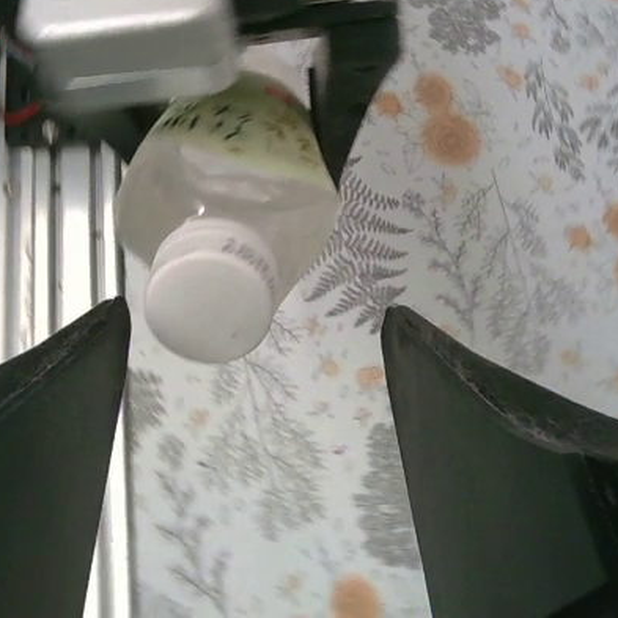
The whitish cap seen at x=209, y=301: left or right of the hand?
Left.
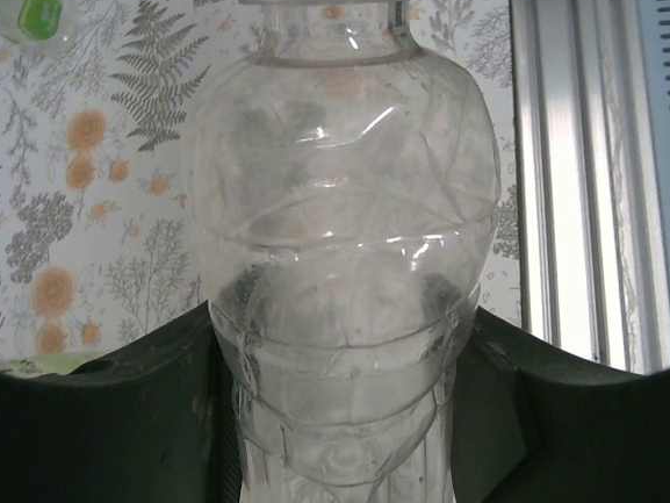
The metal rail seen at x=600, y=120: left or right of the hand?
Right.
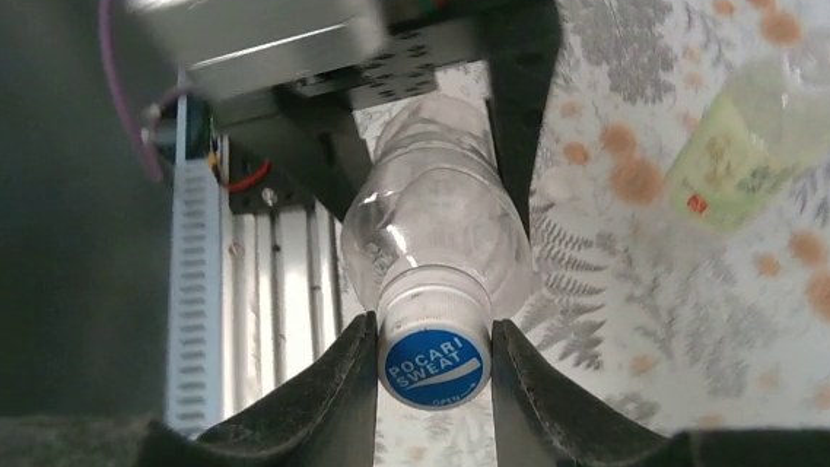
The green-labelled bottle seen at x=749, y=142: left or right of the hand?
Right.
